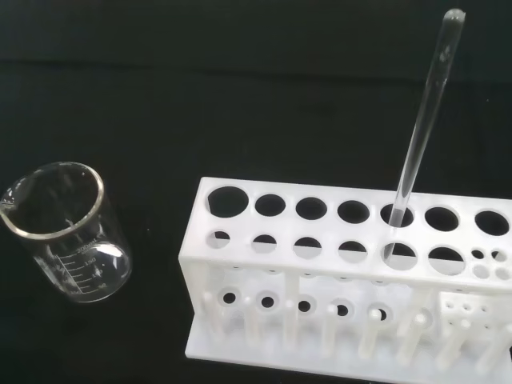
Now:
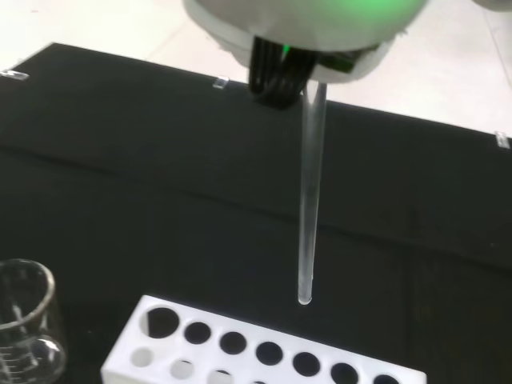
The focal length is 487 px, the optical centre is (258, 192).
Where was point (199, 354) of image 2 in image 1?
[278, 226]
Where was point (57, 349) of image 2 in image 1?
[119, 252]
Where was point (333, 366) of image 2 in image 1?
[426, 212]
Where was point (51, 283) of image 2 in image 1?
[100, 183]
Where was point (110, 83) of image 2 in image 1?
out of view
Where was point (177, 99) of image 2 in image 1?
out of view
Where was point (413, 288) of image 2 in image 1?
[479, 128]
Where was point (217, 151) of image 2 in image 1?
[230, 25]
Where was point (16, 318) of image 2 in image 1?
[69, 225]
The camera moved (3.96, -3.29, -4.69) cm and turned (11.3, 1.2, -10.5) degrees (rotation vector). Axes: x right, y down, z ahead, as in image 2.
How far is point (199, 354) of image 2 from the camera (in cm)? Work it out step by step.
Match in image 1: (278, 226)
Lens distortion: small
Corrected for the turn = (278, 226) rotated by (-11.3, -1.2, 10.5) degrees = (253, 327)
Shift in x = 253 - 199 = 54 px
Pixels from centre = 253 - 258 = -5 px
Depth = (focal length * move right - pixels from centre * move ahead) / shift = (487 * 3.96 - (-5) * (-4.69)) / 54 = (1928.52 - 23.45) / 54 = 1905.07 / 54 = 35.3 cm
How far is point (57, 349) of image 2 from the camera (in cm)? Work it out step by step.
Match in image 1: (119, 252)
Lens distortion: small
Corrected for the turn = (119, 252) rotated by (-11.3, -1.2, 10.5) degrees = (84, 324)
Shift in x = 84 - 57 = 27 px
Pixels from centre = 84 - 258 = -174 px
Depth = (focal length * move right - pixels from centre * move ahead) / shift = (487 * 3.96 - (-174) * (-4.69)) / 27 = (1928.52 - 816.06) / 27 = 1112.46 / 27 = 41.2 cm
